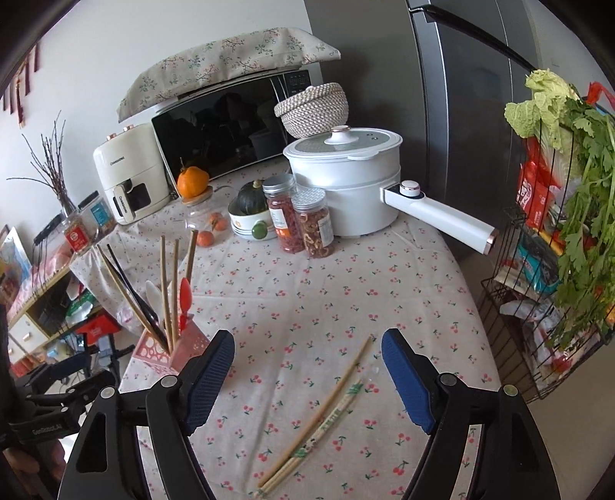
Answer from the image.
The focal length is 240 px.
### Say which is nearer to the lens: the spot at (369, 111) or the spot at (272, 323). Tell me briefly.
The spot at (272, 323) is nearer.

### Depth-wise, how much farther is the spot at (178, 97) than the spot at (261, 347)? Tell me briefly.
Looks like 3.2 in.

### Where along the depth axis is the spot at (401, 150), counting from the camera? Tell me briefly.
I'd say 22.9 in.

